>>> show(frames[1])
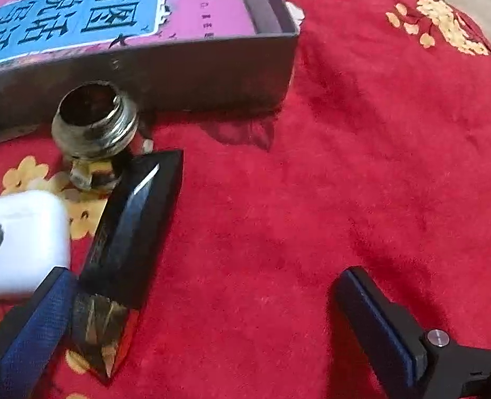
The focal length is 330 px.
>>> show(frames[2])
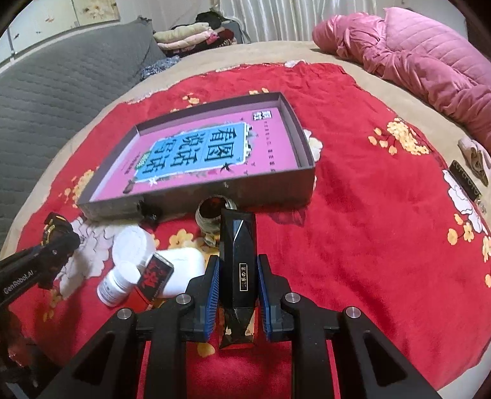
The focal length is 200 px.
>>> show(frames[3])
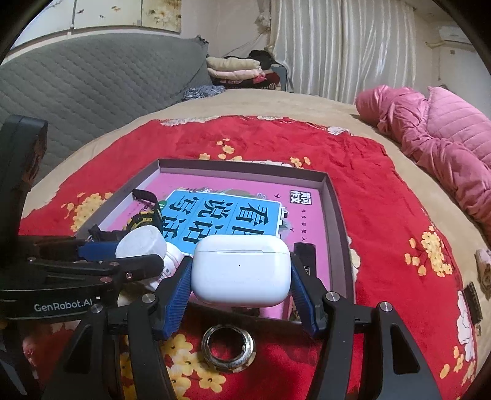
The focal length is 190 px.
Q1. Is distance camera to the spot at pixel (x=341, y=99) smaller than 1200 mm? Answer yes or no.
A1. No.

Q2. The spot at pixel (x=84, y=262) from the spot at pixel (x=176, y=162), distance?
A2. Roughly 268 mm.

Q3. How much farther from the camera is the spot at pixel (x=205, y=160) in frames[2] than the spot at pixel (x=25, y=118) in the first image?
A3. 116 mm.

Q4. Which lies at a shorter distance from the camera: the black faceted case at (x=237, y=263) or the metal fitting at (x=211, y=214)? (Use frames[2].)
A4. The black faceted case.

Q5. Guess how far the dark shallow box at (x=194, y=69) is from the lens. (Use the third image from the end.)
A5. Roughly 132 mm.

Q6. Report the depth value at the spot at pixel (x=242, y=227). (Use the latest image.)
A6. Roughly 225 mm.

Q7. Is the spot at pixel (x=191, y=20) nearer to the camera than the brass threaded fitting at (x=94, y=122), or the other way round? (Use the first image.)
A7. The brass threaded fitting at (x=94, y=122).

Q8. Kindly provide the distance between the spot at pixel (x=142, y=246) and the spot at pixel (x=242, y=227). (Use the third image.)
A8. Roughly 118 mm.

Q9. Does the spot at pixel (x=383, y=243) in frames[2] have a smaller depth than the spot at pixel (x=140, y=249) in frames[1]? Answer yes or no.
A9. No.

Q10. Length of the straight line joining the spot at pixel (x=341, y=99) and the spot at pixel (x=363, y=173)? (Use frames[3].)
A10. Roughly 2524 mm.

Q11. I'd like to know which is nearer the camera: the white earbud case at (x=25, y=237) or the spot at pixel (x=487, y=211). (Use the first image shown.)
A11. The white earbud case at (x=25, y=237).

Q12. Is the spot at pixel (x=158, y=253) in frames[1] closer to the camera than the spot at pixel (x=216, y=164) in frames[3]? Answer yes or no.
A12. Yes.

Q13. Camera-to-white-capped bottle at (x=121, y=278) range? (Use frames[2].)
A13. Roughly 136 mm.

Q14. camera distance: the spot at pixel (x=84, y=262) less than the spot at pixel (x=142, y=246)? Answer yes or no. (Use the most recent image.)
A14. Yes.

